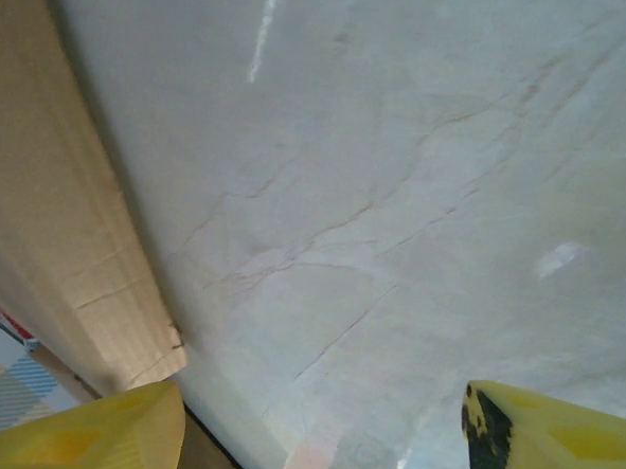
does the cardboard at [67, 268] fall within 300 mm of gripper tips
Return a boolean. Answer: true
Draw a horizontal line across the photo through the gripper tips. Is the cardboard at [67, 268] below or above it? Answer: above
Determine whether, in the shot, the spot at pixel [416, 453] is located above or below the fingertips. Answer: below
